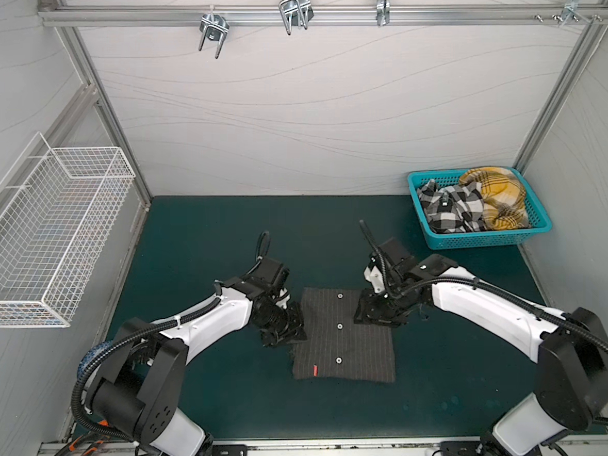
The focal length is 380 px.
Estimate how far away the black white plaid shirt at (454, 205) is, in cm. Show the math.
True size ≈ 18.1 cm
Endpoints: (422, 205), (485, 205)
Size in the image = 485 - 422 = 63 px
Distance from the camera = focal length · true size / size in the image = 380 · 18.1 / 63 = 109.2 cm
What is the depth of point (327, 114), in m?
1.03
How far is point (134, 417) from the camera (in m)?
0.44
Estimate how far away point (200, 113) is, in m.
1.05
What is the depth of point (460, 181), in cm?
118.1
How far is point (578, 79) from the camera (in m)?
0.95
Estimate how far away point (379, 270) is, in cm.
71.6
